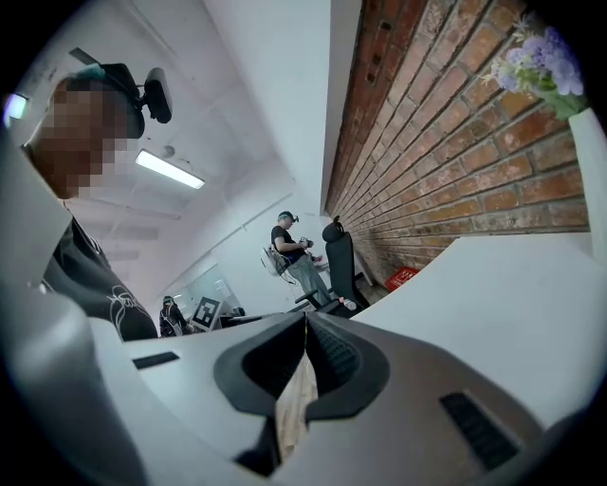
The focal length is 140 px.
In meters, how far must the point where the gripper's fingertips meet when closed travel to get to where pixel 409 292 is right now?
0.401

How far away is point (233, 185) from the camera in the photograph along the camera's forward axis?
2.964 metres

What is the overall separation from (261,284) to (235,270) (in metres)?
0.664

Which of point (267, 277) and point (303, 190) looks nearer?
point (303, 190)

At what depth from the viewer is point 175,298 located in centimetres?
301.4

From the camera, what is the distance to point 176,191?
233.8cm

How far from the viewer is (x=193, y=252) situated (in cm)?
299.1

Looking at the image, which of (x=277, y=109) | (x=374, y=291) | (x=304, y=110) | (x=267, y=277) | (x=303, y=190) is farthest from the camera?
(x=267, y=277)

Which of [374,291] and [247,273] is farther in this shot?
[247,273]

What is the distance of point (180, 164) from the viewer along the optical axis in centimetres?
183.6

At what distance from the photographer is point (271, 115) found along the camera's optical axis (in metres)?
1.207

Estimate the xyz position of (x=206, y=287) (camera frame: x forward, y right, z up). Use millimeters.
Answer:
(3020, -2419, -1108)

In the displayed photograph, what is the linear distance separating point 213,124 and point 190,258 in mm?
2994

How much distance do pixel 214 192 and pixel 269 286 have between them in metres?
2.536

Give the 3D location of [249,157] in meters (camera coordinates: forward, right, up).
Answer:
(2.679, -1.173, 1.806)

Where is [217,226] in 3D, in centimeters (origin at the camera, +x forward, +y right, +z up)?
(297.4, -200.0, 35.6)

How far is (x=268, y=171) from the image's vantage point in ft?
9.646

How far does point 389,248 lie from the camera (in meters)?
1.025

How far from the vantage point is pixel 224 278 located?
2.985 m

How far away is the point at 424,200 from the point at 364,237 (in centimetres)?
99.7

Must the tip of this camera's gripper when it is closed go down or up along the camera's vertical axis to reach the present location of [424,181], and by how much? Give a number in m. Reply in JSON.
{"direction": "up", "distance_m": 0.277}

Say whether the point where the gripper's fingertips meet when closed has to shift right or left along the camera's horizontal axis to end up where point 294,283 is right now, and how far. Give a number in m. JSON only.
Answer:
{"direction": "left", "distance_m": 0.212}

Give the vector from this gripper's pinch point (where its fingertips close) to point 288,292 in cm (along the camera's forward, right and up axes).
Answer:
(280.4, -33.6, -102.1)

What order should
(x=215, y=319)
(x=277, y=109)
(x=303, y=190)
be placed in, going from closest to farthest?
(x=215, y=319), (x=277, y=109), (x=303, y=190)

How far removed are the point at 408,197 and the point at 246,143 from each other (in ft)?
9.419

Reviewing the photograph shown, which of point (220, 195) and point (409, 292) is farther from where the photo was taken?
point (220, 195)

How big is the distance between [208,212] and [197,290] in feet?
6.530
